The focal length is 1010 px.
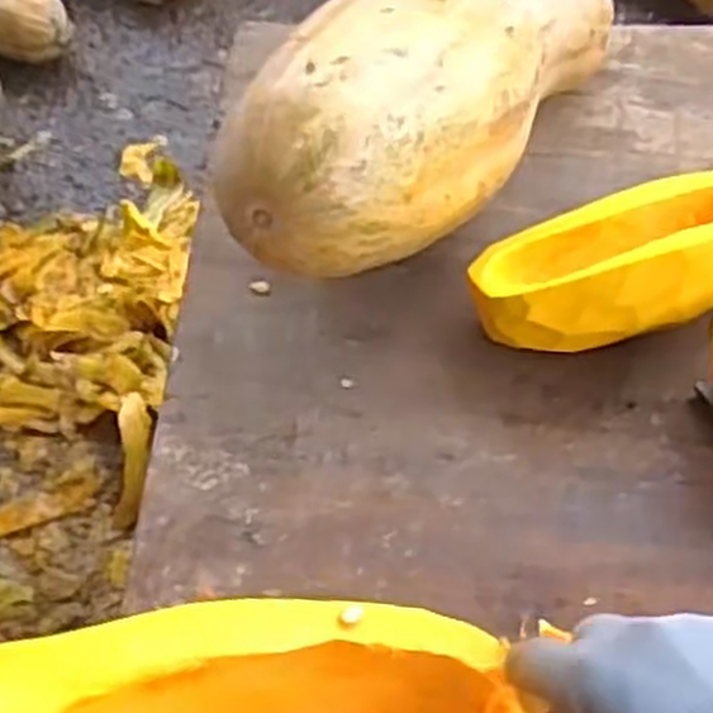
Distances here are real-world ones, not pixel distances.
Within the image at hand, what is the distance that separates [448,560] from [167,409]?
195 mm

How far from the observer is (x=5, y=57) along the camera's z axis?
1.28 metres

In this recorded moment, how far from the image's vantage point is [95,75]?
1289 mm

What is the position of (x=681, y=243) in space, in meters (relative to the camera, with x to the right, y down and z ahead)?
(0.181, -0.063, 0.556)

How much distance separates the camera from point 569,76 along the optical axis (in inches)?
28.15

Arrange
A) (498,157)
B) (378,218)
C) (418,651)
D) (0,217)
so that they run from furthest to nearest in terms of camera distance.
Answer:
1. (0,217)
2. (498,157)
3. (378,218)
4. (418,651)

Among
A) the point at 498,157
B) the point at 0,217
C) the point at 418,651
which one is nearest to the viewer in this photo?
the point at 418,651

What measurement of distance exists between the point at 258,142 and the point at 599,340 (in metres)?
0.22

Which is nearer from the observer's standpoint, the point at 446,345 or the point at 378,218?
the point at 378,218

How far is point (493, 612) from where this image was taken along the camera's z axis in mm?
517

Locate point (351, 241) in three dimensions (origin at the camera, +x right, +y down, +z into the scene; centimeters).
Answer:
(-0.1, -6.1, 56.1)

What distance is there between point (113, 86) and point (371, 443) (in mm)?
825

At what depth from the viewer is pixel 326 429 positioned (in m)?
0.60

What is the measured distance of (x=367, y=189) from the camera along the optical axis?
55.2cm

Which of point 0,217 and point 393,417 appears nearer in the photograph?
point 393,417

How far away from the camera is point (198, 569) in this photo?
547 mm

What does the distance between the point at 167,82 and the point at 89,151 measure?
0.478ft

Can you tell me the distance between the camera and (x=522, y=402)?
23.79 inches

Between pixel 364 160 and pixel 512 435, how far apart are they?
0.18 m

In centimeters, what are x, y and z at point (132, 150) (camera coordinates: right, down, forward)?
(-24.0, -22.2, 119.1)

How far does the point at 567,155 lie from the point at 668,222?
0.12 meters

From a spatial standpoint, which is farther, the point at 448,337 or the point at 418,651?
the point at 448,337

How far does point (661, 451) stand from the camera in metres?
0.57
